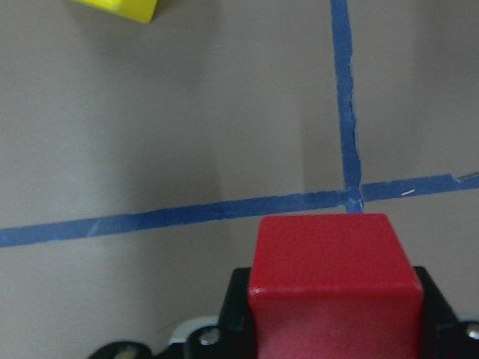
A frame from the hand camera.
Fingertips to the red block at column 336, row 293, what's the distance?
The fingertips are 36 mm from the red block at column 336, row 293.
